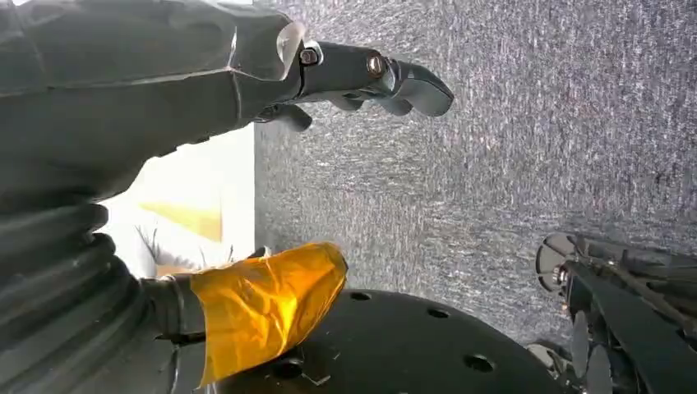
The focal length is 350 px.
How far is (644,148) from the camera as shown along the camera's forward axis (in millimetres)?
186

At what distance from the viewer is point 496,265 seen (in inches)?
9.69

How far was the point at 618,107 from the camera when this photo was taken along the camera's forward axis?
19.2 cm

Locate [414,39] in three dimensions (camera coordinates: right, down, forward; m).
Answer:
(0.048, -0.126, 0.278)

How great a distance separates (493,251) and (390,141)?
0.408 feet

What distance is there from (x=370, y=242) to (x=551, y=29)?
216 millimetres

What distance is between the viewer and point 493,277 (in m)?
0.248

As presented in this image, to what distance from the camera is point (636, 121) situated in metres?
0.187

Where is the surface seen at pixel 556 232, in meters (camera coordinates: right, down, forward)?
(0.125, 0.021, 0.217)

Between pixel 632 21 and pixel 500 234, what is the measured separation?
140 mm

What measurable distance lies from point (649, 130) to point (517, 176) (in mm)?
72

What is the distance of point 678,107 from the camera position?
0.579 ft

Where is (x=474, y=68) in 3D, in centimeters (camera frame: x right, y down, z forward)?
(8.4, -9.1, 24.5)

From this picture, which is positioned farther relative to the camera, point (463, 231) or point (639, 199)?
point (463, 231)

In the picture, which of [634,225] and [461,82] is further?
[461,82]

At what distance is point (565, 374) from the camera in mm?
210

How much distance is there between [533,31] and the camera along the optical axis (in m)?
0.217

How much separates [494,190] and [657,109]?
3.80 inches

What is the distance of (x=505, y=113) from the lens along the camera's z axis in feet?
0.766

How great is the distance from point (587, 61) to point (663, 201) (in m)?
0.087

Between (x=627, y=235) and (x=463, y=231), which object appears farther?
(x=463, y=231)
